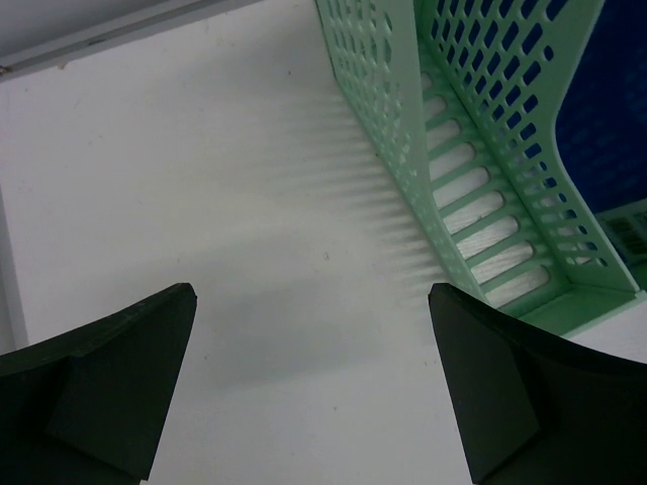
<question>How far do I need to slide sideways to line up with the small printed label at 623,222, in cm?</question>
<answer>22.6 cm right or so.</answer>
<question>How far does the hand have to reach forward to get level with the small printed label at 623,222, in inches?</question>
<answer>About 4.5 in.</answer>
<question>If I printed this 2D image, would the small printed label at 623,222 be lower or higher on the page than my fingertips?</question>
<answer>The small printed label at 623,222 is higher in the 2D image.</answer>
